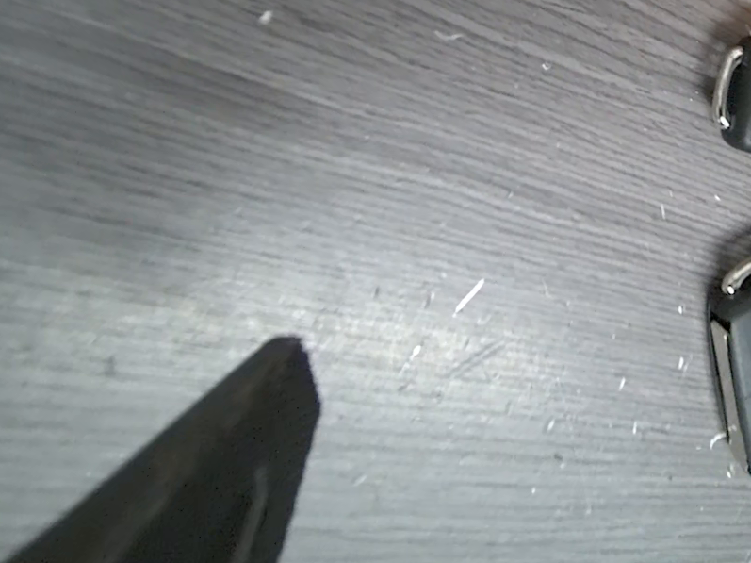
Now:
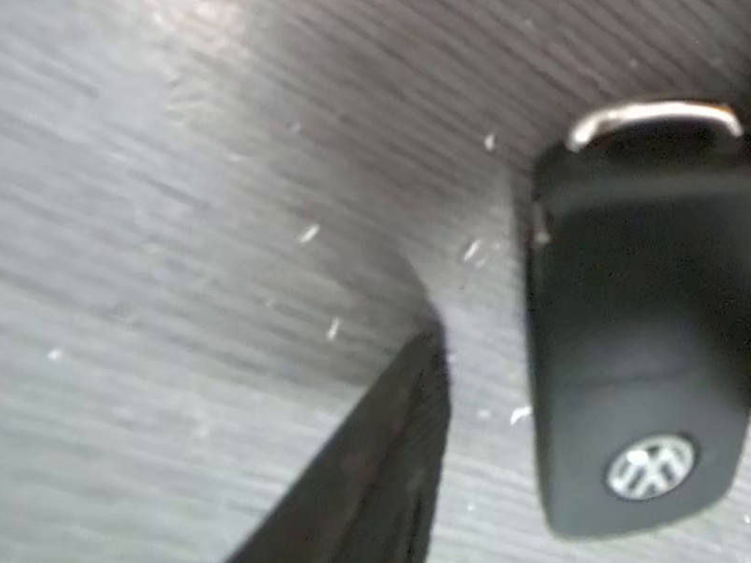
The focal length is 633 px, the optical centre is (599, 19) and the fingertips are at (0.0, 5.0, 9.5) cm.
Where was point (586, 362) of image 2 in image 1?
out of view
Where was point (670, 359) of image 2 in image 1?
out of view
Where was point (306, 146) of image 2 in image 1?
[617, 343]
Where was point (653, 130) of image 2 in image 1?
out of view
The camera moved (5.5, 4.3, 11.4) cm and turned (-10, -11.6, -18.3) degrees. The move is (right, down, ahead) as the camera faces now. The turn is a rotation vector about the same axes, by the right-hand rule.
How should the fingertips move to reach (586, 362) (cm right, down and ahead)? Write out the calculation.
In image 1: out of view, so can't triangulate
Depth: about 7.8 cm
Right of the camera: about -0.2 cm
Down from the camera: about 3.9 cm
Offset = (right, down, depth) - fingertips = (-0.2, 3.9, 7.8) - (0.0, 5.0, 9.5) = (-0.2, -1.1, -1.7) cm
Would the fingertips close on that exact spot? maybe
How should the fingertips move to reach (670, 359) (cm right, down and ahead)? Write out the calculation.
In image 1: out of view, so can't triangulate
Depth: about 7.9 cm
Right of the camera: about 0.9 cm
Down from the camera: about 4.0 cm
Offset = (right, down, depth) - fingertips = (0.9, 4.0, 7.9) - (0.0, 5.0, 9.5) = (0.9, -1.0, -1.6) cm
Would the fingertips close on that exact spot? maybe
